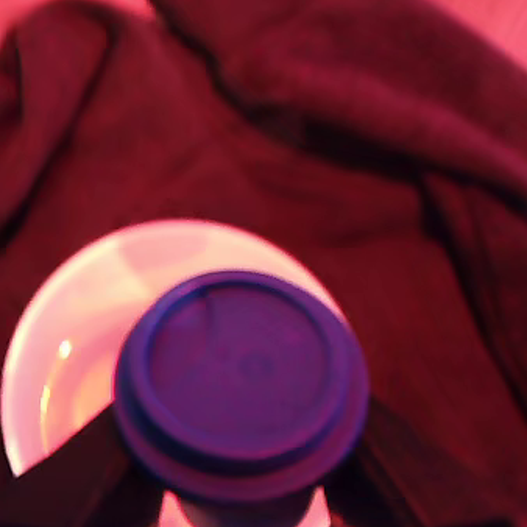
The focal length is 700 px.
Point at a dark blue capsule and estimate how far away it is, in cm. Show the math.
Location: (240, 381)
Opposite edges: (140, 320), (330, 472)
Size in pixels = √((330 − 140)² + (472 − 320)²) = 243 px
True size ≈ 3.1 cm
Distance from the camera = focal length × true size ÷ size in pixels = 700 × 3.1 ÷ 243 = 8.9 cm
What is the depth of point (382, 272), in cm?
25.9
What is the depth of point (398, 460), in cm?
8.9
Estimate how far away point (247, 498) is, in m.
0.083
